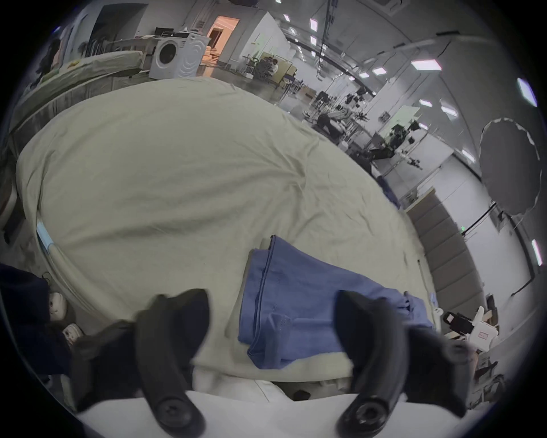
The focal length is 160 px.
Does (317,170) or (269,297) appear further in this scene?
(317,170)

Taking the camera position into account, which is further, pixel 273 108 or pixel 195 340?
pixel 273 108

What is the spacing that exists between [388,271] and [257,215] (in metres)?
0.428

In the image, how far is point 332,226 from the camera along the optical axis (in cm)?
35.1

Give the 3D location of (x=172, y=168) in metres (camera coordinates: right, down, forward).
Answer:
(-0.165, -0.085, 0.223)

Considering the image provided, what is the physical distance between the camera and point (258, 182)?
12.07 inches

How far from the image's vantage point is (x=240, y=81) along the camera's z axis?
139.83 inches

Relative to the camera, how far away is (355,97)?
276.6cm

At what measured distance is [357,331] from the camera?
0.066m

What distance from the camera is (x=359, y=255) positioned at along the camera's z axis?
13.75 inches

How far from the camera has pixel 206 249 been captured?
18.4cm

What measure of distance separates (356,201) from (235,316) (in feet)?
1.775

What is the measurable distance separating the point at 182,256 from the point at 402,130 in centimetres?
313.5

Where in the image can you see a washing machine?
(177, 55)

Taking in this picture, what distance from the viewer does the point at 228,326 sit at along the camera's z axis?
145 millimetres

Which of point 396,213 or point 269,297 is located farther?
point 396,213

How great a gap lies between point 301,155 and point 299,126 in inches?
16.01

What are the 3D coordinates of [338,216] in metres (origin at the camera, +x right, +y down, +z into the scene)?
(0.165, -0.010, 0.394)
